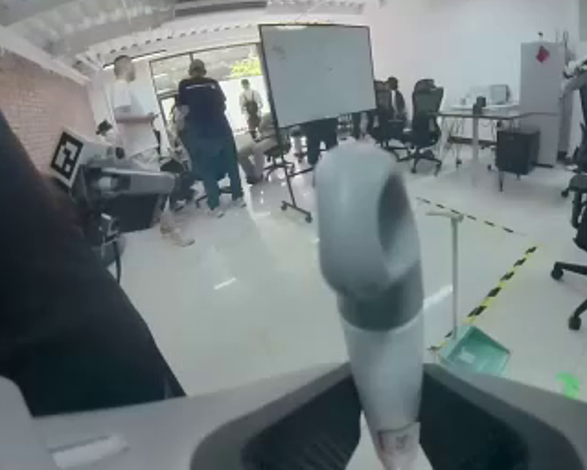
| the dustpan seen at (x=475, y=351) distance to camera | 0.96 m |
| distant one of the broom handle seen at (x=455, y=273), pixel (x=576, y=17) | pixel (x=576, y=17) |
| deeper object, pixel (x=166, y=94) vs pixel (x=243, y=166) | pixel (x=166, y=94) |
| pixel (x=330, y=109) z-depth | 2.67 m |
| camera depth of pixel (x=240, y=63) | 6.16 m |
| pixel (x=212, y=345) range from camera | 1.57 m |
